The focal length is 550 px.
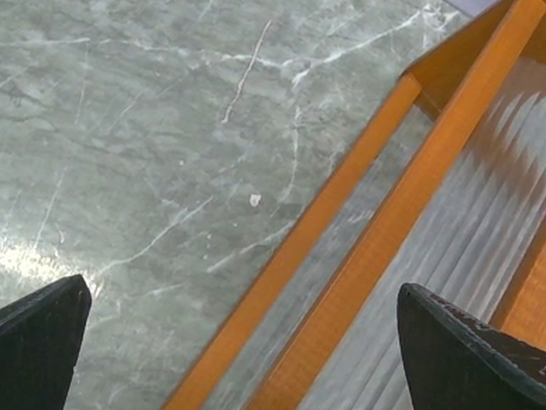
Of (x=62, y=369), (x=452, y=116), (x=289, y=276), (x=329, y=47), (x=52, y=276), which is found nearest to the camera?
(x=62, y=369)

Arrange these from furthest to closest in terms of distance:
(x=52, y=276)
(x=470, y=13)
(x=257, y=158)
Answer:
(x=470, y=13) → (x=257, y=158) → (x=52, y=276)

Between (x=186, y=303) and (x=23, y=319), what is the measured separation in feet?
0.988

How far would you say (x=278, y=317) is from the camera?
426 millimetres

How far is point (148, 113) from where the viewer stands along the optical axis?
42.4 centimetres

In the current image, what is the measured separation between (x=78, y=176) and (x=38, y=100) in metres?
0.062

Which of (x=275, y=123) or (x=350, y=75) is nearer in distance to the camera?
(x=275, y=123)

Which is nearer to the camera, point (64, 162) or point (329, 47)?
point (64, 162)

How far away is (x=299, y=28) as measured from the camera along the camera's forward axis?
48.8 cm

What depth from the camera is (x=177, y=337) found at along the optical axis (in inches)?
15.70

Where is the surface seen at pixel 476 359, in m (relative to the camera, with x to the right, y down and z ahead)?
(0.035, 0.027, 0.094)

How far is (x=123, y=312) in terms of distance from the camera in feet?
1.276

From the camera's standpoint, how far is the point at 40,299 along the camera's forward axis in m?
0.122

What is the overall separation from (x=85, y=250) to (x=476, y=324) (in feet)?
1.075

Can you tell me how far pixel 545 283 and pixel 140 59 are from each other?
0.357 m

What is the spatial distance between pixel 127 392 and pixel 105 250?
0.102 meters

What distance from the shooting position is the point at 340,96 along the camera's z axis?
490 millimetres

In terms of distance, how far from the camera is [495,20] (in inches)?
15.16

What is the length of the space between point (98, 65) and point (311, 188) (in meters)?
0.193

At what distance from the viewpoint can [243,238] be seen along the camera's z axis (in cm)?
43.2

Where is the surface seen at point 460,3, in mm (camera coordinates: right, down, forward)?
(190, -204, 568)

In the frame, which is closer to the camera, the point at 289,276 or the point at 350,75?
the point at 289,276

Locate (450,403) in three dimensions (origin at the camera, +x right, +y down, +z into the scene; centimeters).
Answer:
(3.4, 3.9, 10.6)
